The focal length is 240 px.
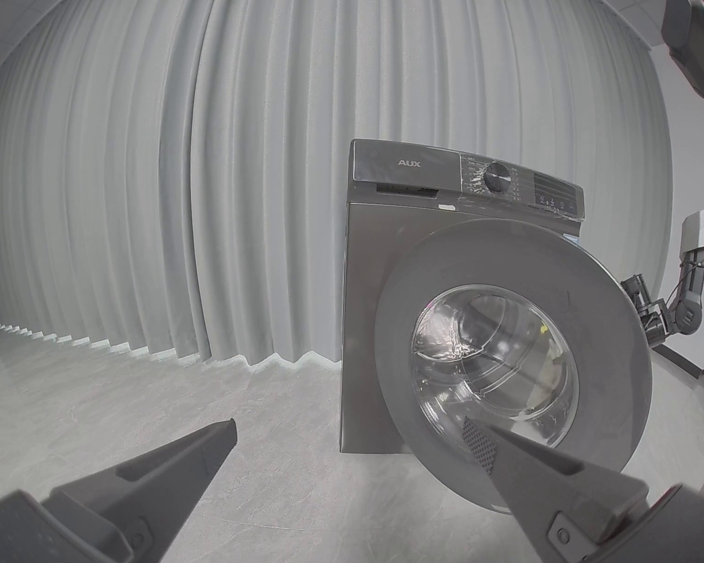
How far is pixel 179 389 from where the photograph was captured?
841mm

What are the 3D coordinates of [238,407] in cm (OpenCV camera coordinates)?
(-44.2, 48.6, 80.3)

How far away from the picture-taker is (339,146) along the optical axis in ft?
2.902

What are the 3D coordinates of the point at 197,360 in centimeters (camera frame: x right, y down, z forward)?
(-80.1, 40.1, 106.6)

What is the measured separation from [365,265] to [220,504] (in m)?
0.732

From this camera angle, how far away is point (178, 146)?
0.801 meters

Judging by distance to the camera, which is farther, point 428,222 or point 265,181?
point 265,181

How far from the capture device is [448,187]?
43.9 cm

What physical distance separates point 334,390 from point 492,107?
58.87 inches

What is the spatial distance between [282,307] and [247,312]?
0.161 m

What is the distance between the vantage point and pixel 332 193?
36.78 inches

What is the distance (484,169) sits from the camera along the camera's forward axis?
43.9cm

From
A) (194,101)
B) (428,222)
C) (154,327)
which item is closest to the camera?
(428,222)

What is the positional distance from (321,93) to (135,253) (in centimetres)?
110.4

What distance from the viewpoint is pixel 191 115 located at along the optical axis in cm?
77.4

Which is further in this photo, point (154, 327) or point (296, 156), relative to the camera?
point (154, 327)

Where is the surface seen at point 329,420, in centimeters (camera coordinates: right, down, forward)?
(-7.9, 50.5, 78.8)

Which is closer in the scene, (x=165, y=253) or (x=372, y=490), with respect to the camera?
(x=372, y=490)

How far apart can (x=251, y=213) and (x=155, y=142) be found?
22.44 inches

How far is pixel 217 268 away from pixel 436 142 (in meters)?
1.072

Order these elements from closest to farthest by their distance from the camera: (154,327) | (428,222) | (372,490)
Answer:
1. (428,222)
2. (372,490)
3. (154,327)

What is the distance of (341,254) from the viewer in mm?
990

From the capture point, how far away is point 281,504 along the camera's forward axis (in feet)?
1.516
